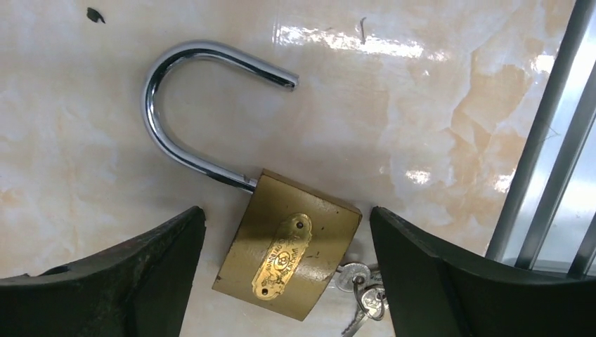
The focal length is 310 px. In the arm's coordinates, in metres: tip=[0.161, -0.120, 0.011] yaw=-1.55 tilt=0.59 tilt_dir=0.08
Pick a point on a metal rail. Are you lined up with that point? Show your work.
Metal rail: at (555, 140)
Going straight down, the gripper lands at: (290, 212)
Error right in the picture: about 0.124 m
Error up in the picture: about 0.036 m
Picture right, in the arm's axes = (cos(yaw), sin(yaw)) = (cos(-1.55), sin(-1.55)) = (0.021, -1.000)
Picture up, in the arm's axes = (-sin(yaw), cos(yaw)) = (1.000, 0.021)
Move = error right * picture right + error up * picture up = 0.124 * (0.021, -1.000) + 0.036 * (1.000, 0.021) = (0.039, -0.123) m
Target = tip + move = (0.161, -0.120) + (0.039, -0.123) = (0.200, -0.243) m
Distance to move = sqrt(0.039^2 + (-0.123)^2) = 0.129 m
Lined up (within 0.02 m)? 0.129 >= 0.02, so no
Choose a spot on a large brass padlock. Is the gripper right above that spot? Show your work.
Large brass padlock: at (292, 253)
Going straight down, the gripper lands at: (290, 212)
Error right in the picture: about 0.002 m
Error up in the picture: about -0.015 m
Picture right, in the arm's axes = (cos(yaw), sin(yaw)) = (cos(-1.55), sin(-1.55)) = (0.021, -1.000)
Picture up, in the arm's axes = (-sin(yaw), cos(yaw)) = (1.000, 0.021)
Move = error right * picture right + error up * picture up = 0.002 * (0.021, -1.000) + (-0.015) * (1.000, 0.021) = (-0.015, -0.002) m
Target = tip + move = (0.161, -0.120) + (-0.015, -0.002) = (0.146, -0.122) m
Distance to move = sqrt((-0.015)^2 + (-0.002)^2) = 0.015 m
Lined up (within 0.02 m)? 0.015 < 0.02, so yes
